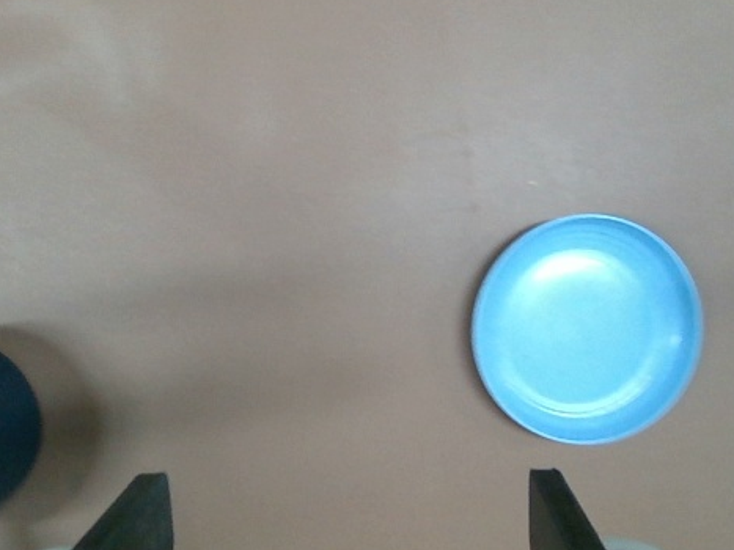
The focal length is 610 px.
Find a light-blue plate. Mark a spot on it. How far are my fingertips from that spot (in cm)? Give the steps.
Where the fingertips would meet: pixel (350, 480), depth: about 16.4 cm
Light-blue plate: pixel (587, 330), depth: about 53.4 cm
Forward = object depth - fingertip depth = 53.4 - 16.4 = 37.0 cm
Right of the fingertips: about 18.3 cm
Down from the fingertips: about 0.4 cm
Distance = sqrt(forward^2 + right^2 + down^2) = sqrt(37.0^2 + 18.3^2 + 0.4^2) = 41.3 cm
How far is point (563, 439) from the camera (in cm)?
52.6
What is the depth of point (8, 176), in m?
0.51
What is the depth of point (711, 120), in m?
0.53
